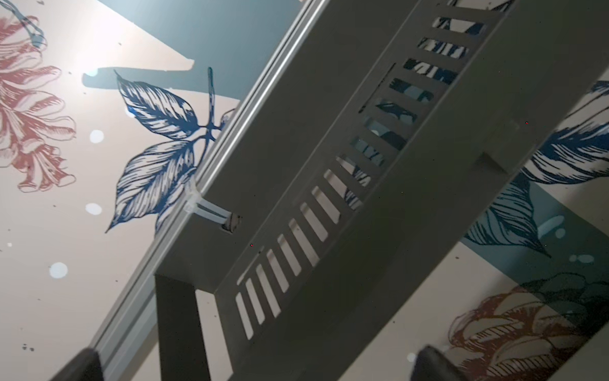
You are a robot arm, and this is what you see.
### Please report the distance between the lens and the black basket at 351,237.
about 14.1 centimetres

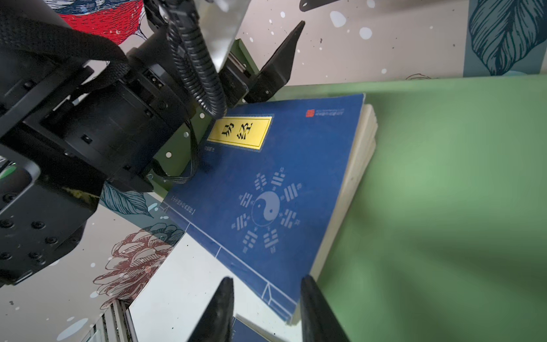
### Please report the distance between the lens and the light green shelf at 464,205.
about 12.4 centimetres

